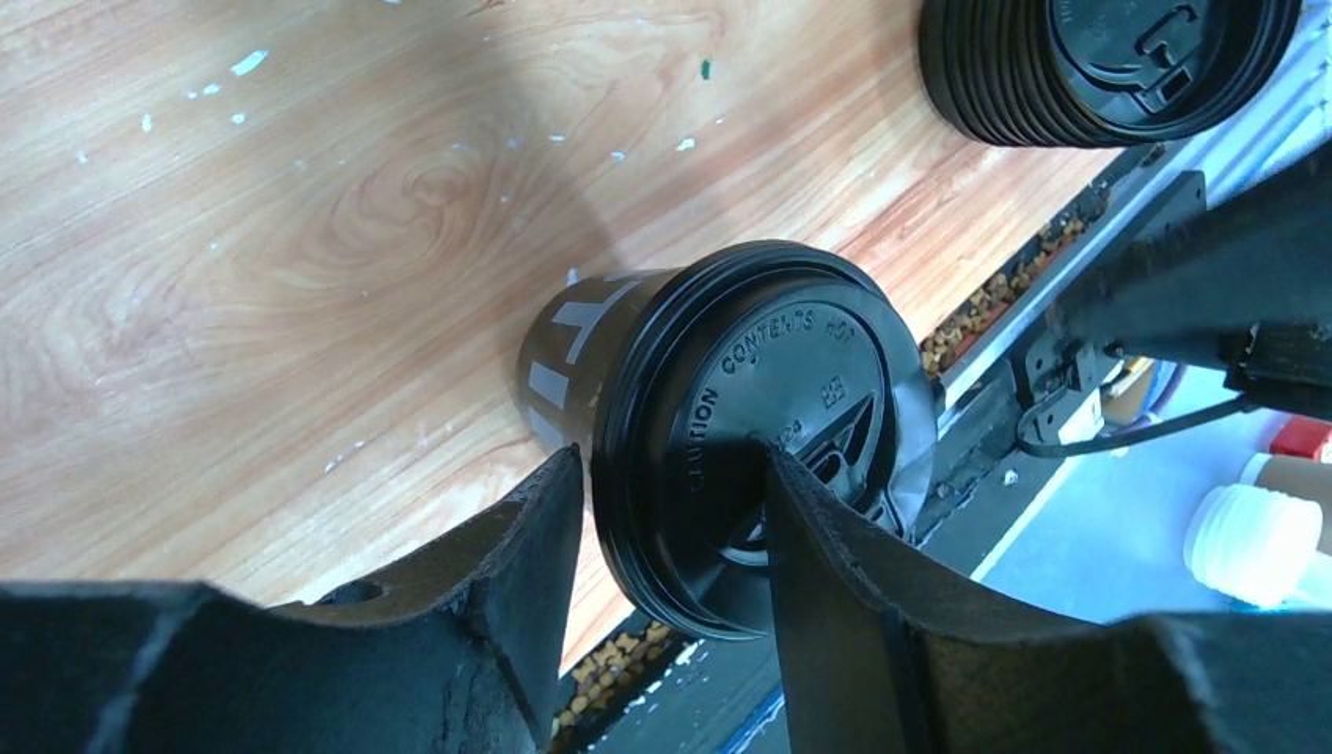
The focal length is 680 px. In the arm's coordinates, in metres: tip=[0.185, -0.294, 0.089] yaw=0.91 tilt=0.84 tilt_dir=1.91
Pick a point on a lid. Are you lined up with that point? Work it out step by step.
Lid: at (739, 393)
Spot straight below the gripper: (671, 462)
Offset right in the image ~ 0.005 m
Offset up in the image ~ 0.019 m
Image right, in the arm's axes = (cos(yaw), sin(yaw)) = (cos(0.91), sin(0.91)) = (0.614, 0.790)
Image up, in the arm's axes = (-sin(yaw), cos(yaw)) = (-0.790, 0.614)
Move = offset right * image right + offset up * image up = 0.005 * (0.614, 0.790) + 0.019 * (-0.790, 0.614) = (-0.012, 0.016) m
New position = tip + move = (0.185, -0.294) + (-0.012, 0.016) = (0.173, -0.278) m
Distance to move = sqrt((-0.012)**2 + 0.016**2) = 0.02000 m
Lined up (within 0.02 m)? 0.02000 >= 0.02, so no
